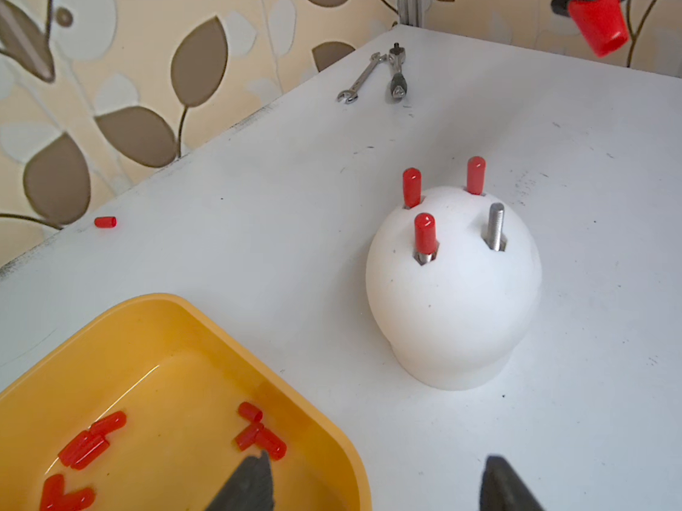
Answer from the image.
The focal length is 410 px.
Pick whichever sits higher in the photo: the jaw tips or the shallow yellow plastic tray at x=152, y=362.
the shallow yellow plastic tray at x=152, y=362

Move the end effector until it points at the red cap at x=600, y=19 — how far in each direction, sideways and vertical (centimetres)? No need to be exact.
right 8, up 9

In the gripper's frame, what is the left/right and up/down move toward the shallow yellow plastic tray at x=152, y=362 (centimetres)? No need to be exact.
left 18, down 14

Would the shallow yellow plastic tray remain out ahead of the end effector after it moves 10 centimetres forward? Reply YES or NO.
YES

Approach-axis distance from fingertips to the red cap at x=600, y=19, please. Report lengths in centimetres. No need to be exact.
9

